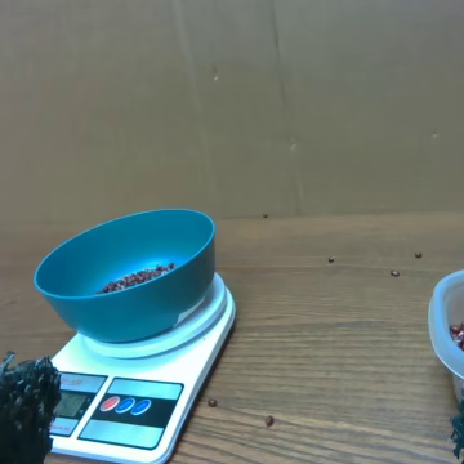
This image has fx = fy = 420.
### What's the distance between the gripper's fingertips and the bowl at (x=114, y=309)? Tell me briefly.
I'd put it at 10.3 inches.

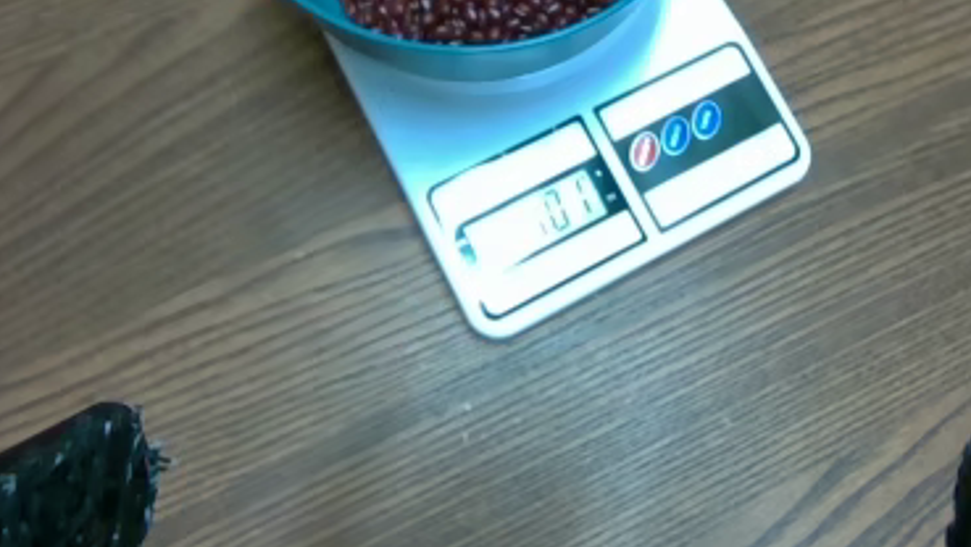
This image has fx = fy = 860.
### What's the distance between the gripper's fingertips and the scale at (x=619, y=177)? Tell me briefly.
I'd put it at 9.5 inches.

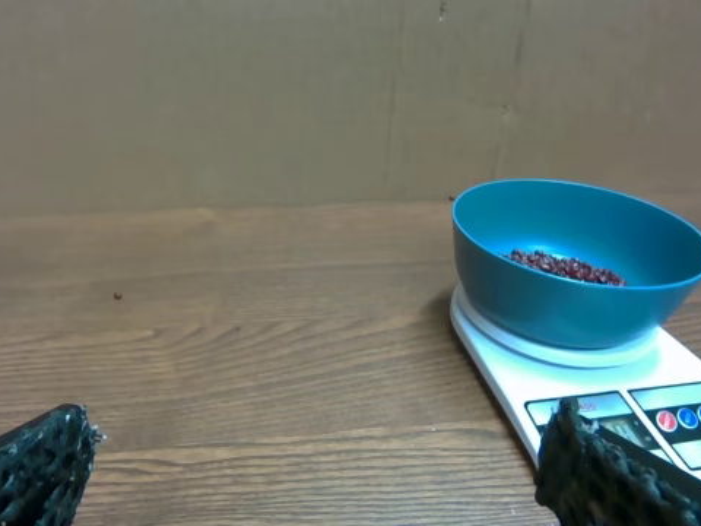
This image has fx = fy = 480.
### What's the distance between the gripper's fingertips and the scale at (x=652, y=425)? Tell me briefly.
I'd put it at 11.1 inches.

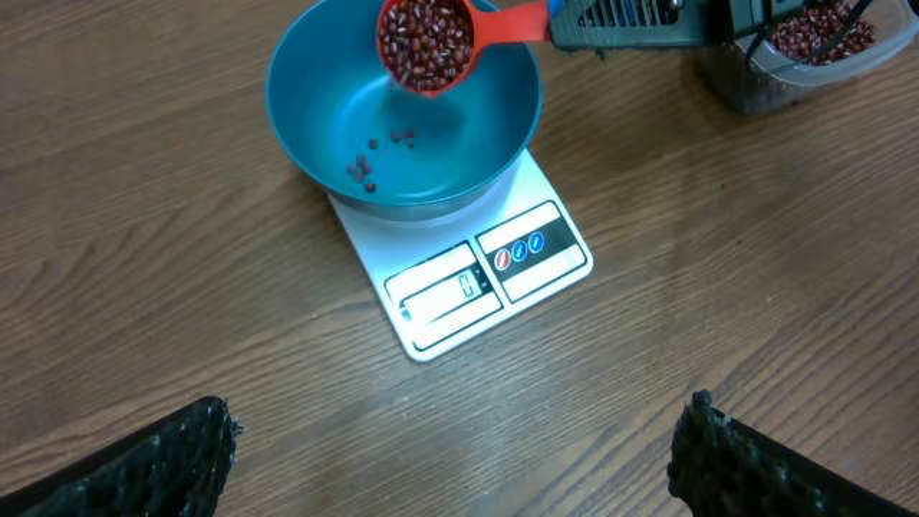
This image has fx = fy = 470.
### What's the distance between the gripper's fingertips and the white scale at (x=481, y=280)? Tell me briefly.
I'd put it at 9.4 inches.

